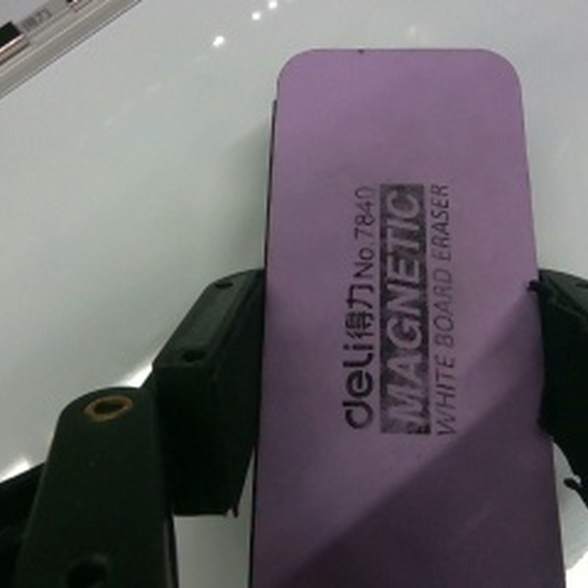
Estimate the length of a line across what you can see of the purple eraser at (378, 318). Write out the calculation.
Real size ≈ 4.4 cm
Opposite edges: (268, 318), (537, 318)
Size in the image = 537 - 268 = 269 px
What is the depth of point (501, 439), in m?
0.081
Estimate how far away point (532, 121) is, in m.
0.136
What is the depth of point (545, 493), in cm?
7.9
